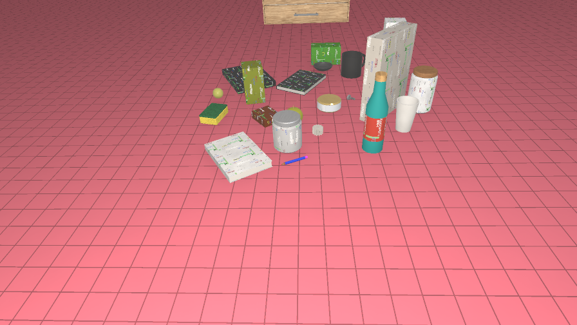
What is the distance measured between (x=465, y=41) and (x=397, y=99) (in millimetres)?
1002

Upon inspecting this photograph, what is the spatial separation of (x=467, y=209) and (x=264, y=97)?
0.776 metres

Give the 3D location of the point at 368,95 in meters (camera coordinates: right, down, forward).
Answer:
(0.254, -0.211, 1.099)

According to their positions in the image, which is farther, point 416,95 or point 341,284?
point 416,95

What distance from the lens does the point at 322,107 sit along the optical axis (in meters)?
1.210

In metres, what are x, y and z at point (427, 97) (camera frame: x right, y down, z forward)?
(0.461, -0.214, 1.148)

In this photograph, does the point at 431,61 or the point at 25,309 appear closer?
the point at 25,309

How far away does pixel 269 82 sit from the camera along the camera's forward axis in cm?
139.5

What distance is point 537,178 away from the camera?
0.895 meters

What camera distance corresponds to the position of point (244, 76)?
1.227 metres

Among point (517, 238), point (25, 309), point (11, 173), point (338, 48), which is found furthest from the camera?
point (338, 48)

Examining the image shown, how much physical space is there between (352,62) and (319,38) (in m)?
0.571

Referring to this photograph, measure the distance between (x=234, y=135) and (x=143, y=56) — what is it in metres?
1.003

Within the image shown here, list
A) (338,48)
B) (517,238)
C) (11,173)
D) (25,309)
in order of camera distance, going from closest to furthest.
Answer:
(25,309)
(517,238)
(11,173)
(338,48)

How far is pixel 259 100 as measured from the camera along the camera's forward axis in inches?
50.78

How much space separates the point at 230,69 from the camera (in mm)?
1518

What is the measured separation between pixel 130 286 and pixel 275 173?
0.440 metres

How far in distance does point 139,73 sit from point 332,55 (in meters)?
0.882

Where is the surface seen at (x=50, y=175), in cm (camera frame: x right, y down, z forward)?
(-67.3, 3.7, 98.2)

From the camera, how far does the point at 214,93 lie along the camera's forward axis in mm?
1319

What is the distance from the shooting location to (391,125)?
1.133 m

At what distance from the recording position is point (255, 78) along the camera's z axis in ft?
4.066
